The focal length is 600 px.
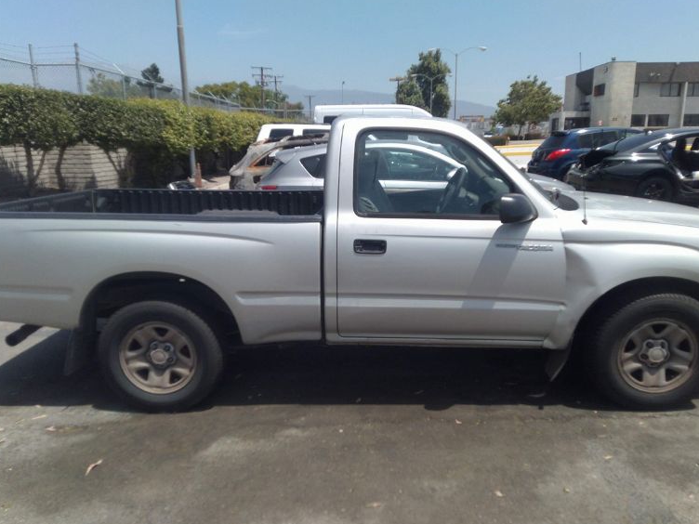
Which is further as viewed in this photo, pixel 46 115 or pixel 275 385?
pixel 46 115

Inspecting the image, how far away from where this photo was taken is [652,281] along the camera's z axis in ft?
12.7

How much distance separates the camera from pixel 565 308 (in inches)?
151

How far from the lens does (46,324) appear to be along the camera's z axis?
161 inches

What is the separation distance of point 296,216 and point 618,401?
2.48 meters

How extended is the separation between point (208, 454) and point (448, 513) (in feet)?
4.83

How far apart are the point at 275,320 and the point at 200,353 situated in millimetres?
559

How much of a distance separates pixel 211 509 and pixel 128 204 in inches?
127

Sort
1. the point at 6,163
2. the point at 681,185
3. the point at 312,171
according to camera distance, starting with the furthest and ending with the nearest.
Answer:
the point at 6,163 → the point at 681,185 → the point at 312,171

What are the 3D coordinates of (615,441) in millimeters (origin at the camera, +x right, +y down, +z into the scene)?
(1627, 1099, 3664)

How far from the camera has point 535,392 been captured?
4.38 m

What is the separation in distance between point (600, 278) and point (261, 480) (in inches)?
93.5

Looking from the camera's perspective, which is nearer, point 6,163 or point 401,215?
point 401,215

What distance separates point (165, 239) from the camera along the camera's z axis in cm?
388

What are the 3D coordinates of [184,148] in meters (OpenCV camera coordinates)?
(-5.06, -3.49, 18.61)

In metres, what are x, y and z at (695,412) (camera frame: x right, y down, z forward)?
(2.33, 1.01, 4.02)

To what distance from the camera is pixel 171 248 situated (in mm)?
3876

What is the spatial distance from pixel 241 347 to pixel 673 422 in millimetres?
2908

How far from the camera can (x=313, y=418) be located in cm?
403

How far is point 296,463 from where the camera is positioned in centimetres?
349

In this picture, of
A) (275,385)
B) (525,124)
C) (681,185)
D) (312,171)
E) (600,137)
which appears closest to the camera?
(275,385)

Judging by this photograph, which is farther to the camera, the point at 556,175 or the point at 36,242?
the point at 556,175

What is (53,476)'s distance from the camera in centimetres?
345
